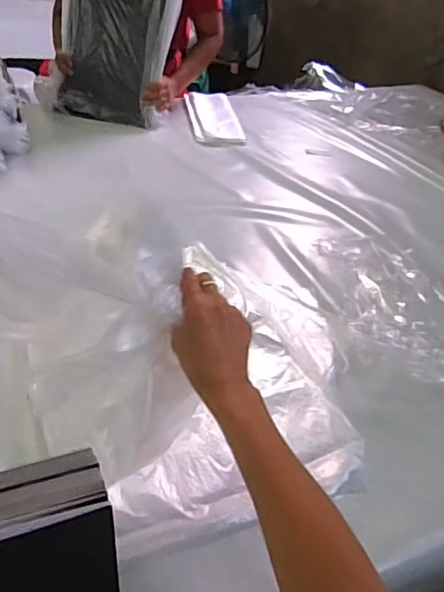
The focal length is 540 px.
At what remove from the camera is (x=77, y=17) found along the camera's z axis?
128.2 centimetres

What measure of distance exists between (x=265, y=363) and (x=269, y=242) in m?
0.313

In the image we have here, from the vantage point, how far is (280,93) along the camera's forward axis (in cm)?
173.7

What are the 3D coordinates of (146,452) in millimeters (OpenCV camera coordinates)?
(-70, 138, 508)

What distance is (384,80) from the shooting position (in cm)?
230.9

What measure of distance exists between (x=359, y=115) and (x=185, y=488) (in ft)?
4.305

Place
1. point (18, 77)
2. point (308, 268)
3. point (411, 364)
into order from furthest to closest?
point (18, 77), point (308, 268), point (411, 364)

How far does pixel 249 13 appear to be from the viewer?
7.444ft

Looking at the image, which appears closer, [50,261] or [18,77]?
[50,261]

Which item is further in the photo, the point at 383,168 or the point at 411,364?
the point at 383,168

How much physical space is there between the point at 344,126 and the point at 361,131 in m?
0.048

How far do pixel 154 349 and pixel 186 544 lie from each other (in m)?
0.184

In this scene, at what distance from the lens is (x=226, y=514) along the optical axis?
22.39 inches

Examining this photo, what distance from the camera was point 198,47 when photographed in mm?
1499

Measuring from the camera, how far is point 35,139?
1.199 meters

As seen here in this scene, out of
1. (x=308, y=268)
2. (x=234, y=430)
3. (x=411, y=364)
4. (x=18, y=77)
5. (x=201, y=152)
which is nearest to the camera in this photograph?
(x=234, y=430)

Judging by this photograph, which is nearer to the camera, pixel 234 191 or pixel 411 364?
pixel 411 364

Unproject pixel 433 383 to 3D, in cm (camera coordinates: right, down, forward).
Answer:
(26.5, 10.5, 74.8)

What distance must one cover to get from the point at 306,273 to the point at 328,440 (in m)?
0.335

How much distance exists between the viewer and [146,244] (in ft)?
1.583

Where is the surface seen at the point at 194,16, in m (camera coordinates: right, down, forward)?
(-0.076, -0.814, 1.477)

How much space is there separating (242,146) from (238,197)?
0.910 feet

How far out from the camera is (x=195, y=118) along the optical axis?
141.3cm
